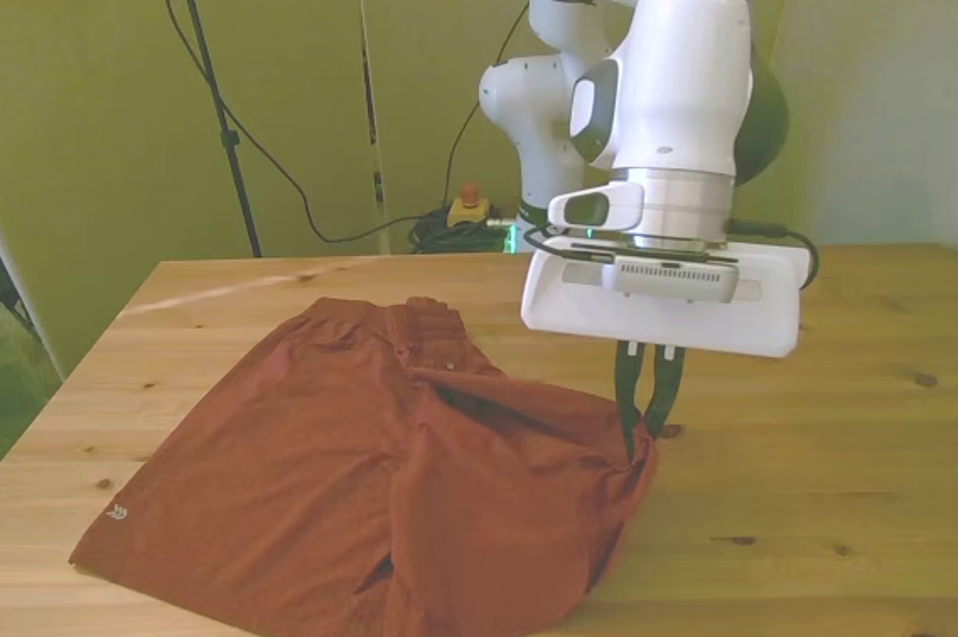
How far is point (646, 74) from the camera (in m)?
0.452
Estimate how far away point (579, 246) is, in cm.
48.3
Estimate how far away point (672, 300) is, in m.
0.483
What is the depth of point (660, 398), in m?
0.501
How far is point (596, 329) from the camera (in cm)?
49.8
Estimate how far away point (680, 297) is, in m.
0.482
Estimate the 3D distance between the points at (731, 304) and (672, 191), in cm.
9.6
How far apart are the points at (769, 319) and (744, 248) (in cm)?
5.4
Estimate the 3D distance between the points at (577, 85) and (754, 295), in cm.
22.1
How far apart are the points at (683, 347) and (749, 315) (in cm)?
5.1
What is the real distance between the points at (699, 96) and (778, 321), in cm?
16.7
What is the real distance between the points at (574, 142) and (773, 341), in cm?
21.8
